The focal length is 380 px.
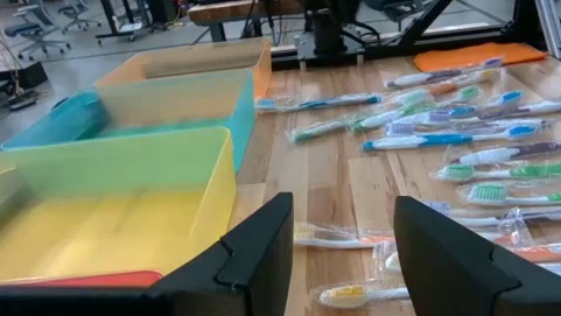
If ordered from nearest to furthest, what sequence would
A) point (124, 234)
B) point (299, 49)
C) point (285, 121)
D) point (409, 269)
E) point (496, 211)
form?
point (409, 269) → point (496, 211) → point (124, 234) → point (285, 121) → point (299, 49)

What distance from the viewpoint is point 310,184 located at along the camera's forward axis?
0.412 meters

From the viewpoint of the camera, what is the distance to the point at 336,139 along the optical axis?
489 millimetres

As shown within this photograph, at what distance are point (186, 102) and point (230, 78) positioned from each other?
81 mm

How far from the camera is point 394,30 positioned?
785mm

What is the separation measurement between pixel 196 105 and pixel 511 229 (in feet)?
1.482

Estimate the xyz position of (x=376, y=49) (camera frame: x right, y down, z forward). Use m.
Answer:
(0.191, -0.216, 0.735)

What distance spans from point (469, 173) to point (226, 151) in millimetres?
246

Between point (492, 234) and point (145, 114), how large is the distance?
0.506 meters

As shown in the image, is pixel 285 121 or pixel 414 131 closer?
pixel 414 131

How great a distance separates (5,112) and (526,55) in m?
3.340

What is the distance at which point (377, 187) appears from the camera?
389mm

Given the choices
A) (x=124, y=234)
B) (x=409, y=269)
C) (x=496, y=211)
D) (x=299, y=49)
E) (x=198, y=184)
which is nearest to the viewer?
(x=409, y=269)

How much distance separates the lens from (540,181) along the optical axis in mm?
348

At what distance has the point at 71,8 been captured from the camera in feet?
15.192

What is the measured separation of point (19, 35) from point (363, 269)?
4730mm

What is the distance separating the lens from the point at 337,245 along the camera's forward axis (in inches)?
12.77

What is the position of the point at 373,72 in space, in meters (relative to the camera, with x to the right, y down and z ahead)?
(0.171, -0.156, 0.677)

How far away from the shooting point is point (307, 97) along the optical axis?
620 millimetres

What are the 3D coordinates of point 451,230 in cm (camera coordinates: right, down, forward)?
(3.8, 1.6, 8.0)

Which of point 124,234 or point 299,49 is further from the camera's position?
point 299,49

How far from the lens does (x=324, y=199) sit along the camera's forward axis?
38.7 cm

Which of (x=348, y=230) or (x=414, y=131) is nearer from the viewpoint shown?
(x=348, y=230)
